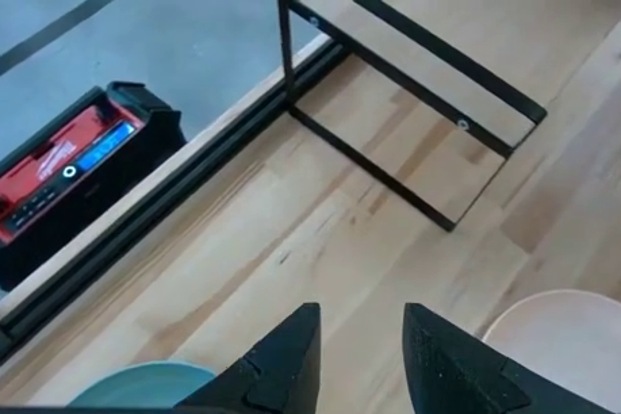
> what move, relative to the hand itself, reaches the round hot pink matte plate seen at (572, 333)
Right: 20.2 cm, then down: 14.4 cm, then forward: 23.4 cm.
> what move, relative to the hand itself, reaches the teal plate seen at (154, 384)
Left: 14.6 cm, then down: 16.3 cm, then forward: 18.7 cm.
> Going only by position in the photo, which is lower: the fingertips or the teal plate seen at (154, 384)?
The teal plate seen at (154, 384).
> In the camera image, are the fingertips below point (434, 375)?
No.
